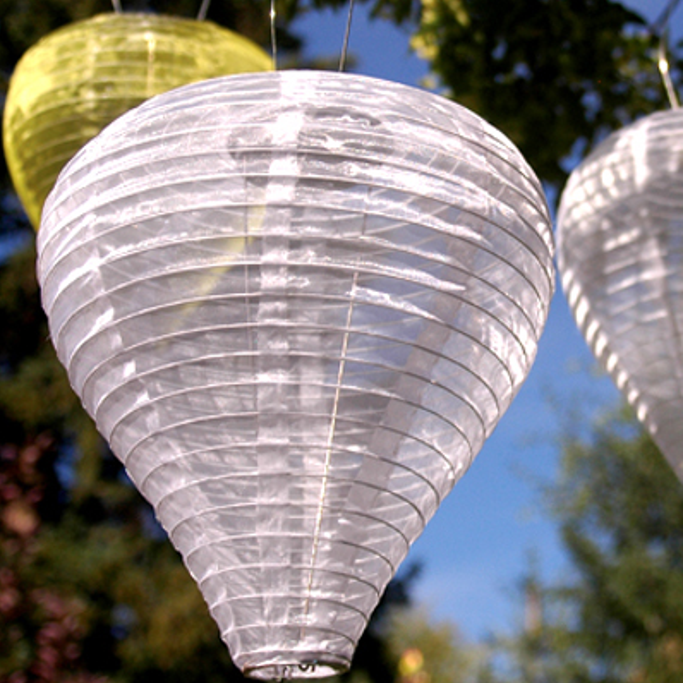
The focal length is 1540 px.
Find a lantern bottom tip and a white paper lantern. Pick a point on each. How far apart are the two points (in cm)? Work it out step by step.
Lantern bottom tip: at (296, 668), depth ≈ 79.4 cm
White paper lantern: at (296, 333), depth ≈ 75.7 cm
Gap across the image ≈ 17.2 cm
Depth gap = 79.4 - 75.7 = 3.7 cm
Straight-line distance = √(gap across the image² + depth gap²) = √(17.2² + 3.7²) = 17.6 cm
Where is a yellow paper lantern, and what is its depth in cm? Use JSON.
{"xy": [103, 86], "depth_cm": 113.6}
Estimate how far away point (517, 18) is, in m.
1.416
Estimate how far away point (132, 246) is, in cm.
78.4
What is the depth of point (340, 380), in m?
0.766
